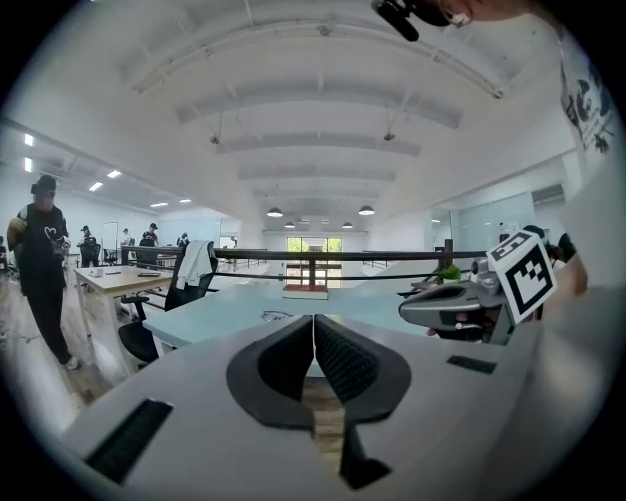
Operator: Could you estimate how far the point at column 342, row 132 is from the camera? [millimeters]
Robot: around 2996 millimeters
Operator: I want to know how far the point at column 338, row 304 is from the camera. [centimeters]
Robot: around 79.8 centimeters
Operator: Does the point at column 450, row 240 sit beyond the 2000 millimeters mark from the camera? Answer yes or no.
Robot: yes
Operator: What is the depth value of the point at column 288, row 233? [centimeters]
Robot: around 639.9 centimeters
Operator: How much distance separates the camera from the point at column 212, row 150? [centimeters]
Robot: around 298.0 centimeters
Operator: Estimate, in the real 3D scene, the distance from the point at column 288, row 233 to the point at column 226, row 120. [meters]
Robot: around 4.658 meters
